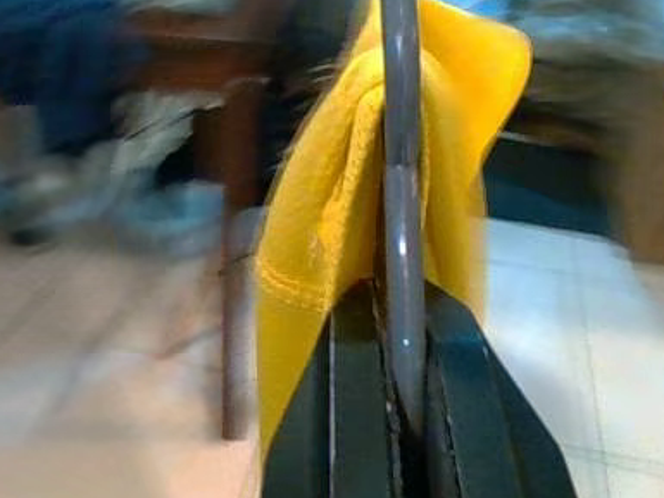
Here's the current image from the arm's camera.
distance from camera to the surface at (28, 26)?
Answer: The depth is 0.800 metres.
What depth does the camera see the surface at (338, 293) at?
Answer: Looks like 0.095 metres.
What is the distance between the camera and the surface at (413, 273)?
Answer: The depth is 0.086 metres.
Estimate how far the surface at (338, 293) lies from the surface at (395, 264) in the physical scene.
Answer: That's roughly 0.012 metres.
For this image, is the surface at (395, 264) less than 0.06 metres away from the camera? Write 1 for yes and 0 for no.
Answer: 0
